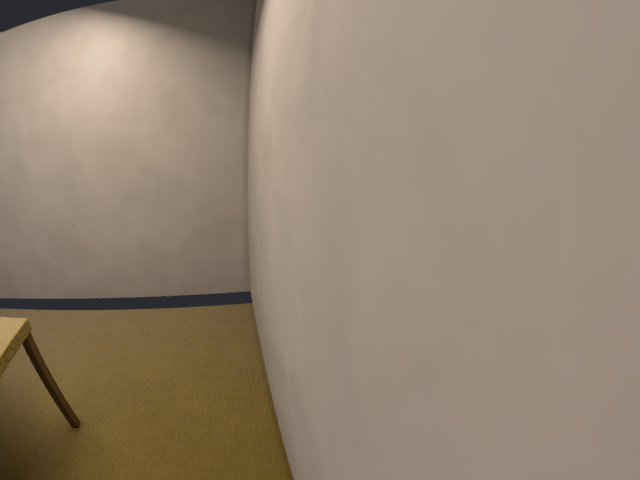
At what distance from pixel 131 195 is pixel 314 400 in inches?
86.11

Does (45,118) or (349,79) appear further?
(45,118)

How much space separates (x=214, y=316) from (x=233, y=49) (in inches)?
80.66

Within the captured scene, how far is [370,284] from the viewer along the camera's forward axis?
329 mm

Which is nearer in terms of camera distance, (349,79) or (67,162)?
(349,79)

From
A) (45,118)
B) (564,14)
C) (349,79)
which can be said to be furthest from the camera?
(45,118)

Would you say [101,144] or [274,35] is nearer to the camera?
[274,35]

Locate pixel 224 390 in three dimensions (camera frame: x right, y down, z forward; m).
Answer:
(-0.557, 0.878, 1.590)

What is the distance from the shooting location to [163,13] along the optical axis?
64.46 inches

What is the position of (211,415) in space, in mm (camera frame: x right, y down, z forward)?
(-586, 948, 1405)

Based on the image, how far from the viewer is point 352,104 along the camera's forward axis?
1.130ft

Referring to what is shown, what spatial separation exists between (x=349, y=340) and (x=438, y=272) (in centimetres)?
21.7

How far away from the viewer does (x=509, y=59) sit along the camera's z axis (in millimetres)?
129

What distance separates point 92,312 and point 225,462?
1.79m

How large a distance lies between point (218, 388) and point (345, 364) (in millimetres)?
1512

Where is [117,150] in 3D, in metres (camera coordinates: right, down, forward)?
(-1.540, -0.681, 1.921)

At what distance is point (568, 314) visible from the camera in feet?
0.36

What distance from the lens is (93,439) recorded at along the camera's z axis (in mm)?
1057

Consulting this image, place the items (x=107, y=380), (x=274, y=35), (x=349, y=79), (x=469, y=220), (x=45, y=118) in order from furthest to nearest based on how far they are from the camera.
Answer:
(x=45, y=118), (x=107, y=380), (x=274, y=35), (x=349, y=79), (x=469, y=220)

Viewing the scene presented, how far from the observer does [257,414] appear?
1.46m

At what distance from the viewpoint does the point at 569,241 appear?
11.1cm

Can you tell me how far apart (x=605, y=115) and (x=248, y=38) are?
95.30 inches

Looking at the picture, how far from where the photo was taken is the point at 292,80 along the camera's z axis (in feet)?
2.15
